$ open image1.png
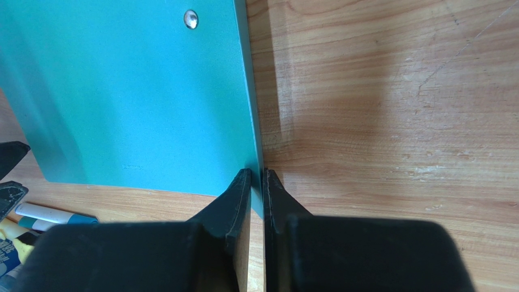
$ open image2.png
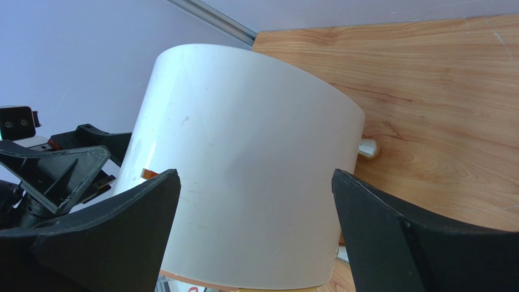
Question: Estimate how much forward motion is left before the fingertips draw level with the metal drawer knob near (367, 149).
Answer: 0.106m.

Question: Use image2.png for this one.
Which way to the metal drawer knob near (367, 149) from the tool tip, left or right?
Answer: Right.

